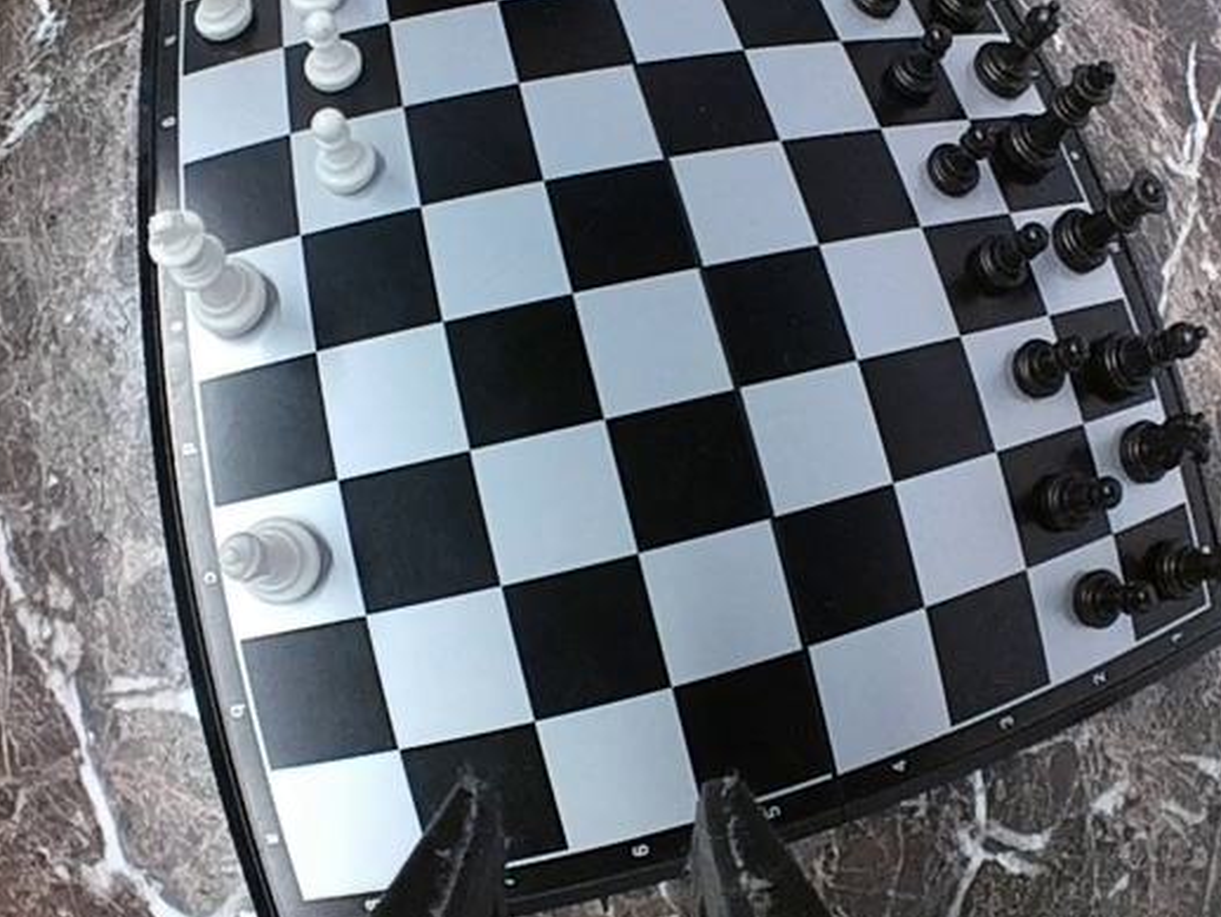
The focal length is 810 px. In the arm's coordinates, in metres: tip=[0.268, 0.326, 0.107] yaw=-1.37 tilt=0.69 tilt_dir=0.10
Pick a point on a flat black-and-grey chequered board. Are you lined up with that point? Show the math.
Flat black-and-grey chequered board: at (642, 432)
Spot straight below the gripper: (569, 727)
Error right in the image ≈ 0.017 m
Error up in the image ≈ 0.067 m
Image right, in the arm's axes = (cos(yaw), sin(yaw)) = (cos(-1.37), sin(-1.37)) = (0.199, -0.980)
Image up, in the arm's axes = (-sin(yaw), cos(yaw)) = (0.980, 0.199)
Move = error right × image right + error up × image up = 0.017 × (0.199, -0.980) + 0.067 × (0.980, 0.199) = (0.069, -0.003) m
Target = tip + move = (0.268, 0.326) + (0.069, -0.003) = (0.337, 0.323) m
Distance to move = √(0.069² + (-0.003)²) = 0.069 m
Lined up (within 0.02 m)? 0.069 ≥ 0.02, so no
